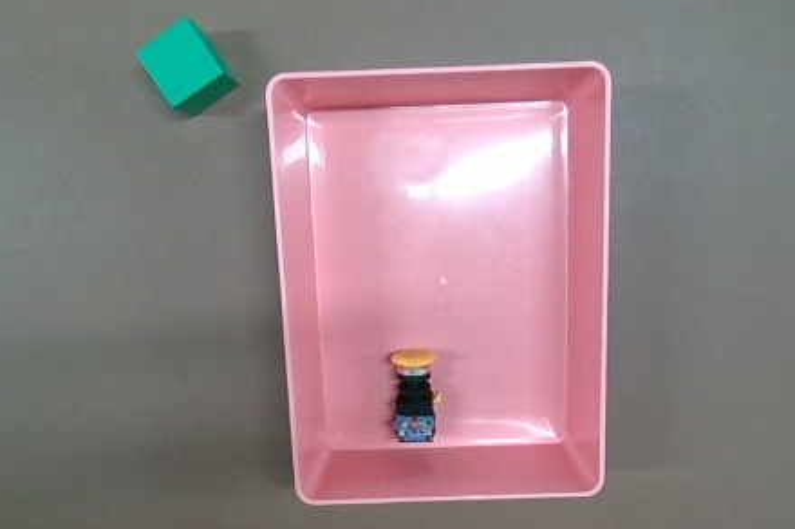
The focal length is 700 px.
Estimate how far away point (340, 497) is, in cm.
54.9
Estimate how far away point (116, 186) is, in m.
0.593
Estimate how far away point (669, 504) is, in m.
0.649
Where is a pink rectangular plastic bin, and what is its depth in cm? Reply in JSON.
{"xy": [441, 192], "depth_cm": 59.1}
